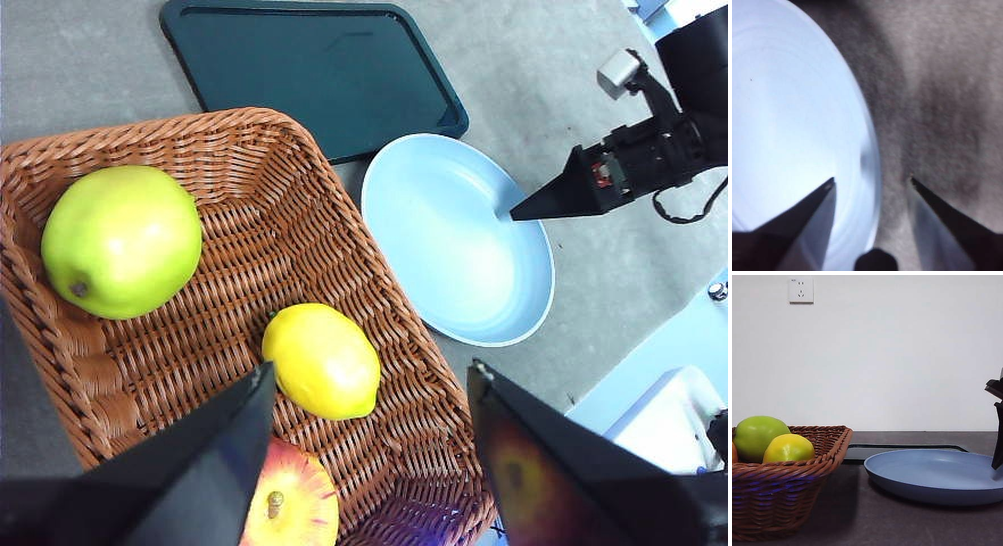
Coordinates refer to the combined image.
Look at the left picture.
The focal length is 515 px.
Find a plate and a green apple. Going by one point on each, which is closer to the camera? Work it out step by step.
Plate: pixel (456, 245), depth ≈ 46.5 cm
Green apple: pixel (123, 240), depth ≈ 24.6 cm
Compare the depths: 24.6 < 46.5
Closer to the camera: green apple
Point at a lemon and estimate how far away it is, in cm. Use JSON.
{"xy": [322, 359], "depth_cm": 28.4}
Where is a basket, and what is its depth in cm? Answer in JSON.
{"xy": [283, 217], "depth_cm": 36.7}
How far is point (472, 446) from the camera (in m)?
0.320
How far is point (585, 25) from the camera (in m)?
0.788
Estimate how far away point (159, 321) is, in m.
0.305
